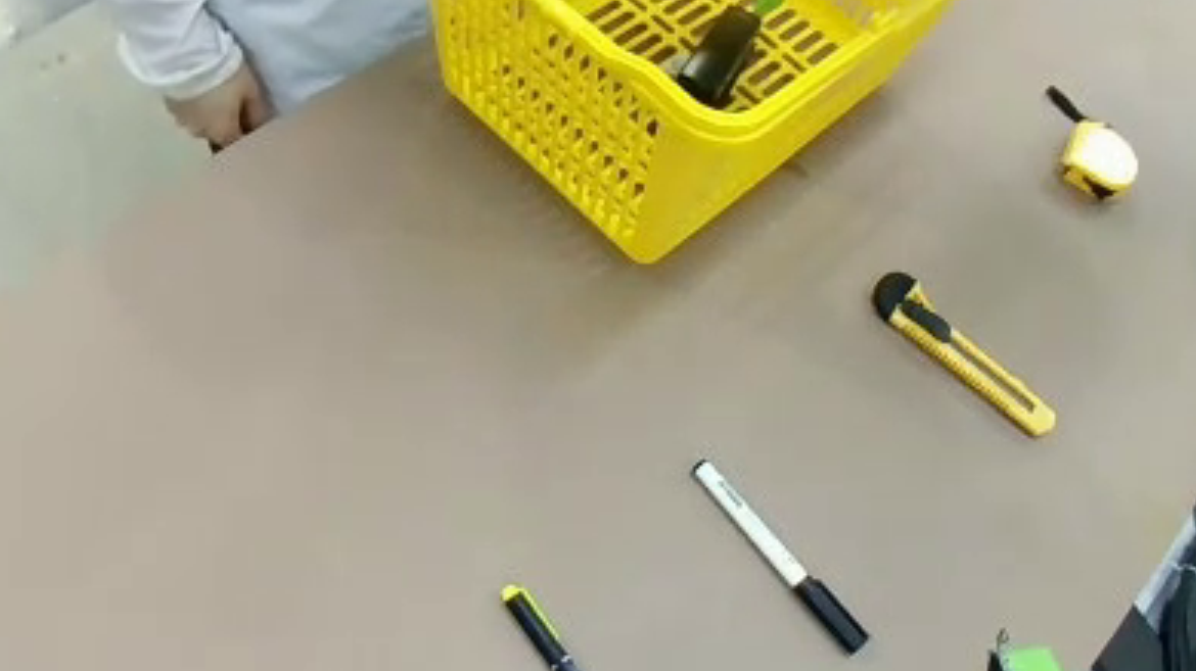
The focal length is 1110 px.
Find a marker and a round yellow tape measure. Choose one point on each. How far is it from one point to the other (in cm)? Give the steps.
Marker: pixel (798, 580), depth ≈ 59.4 cm
Round yellow tape measure: pixel (1099, 160), depth ≈ 76.5 cm
Gap in the image plane ≈ 37.8 cm
Depth gap = 76.5 − 59.4 = 17.1 cm
Total distance = √(gap in the image plane² + depth gap²) = √(37.8² + 17.1²) = 41.5 cm
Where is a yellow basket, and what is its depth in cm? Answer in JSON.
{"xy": [593, 105], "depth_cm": 56.0}
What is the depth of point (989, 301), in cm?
71.5
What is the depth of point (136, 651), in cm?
52.1
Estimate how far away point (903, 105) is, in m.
0.782
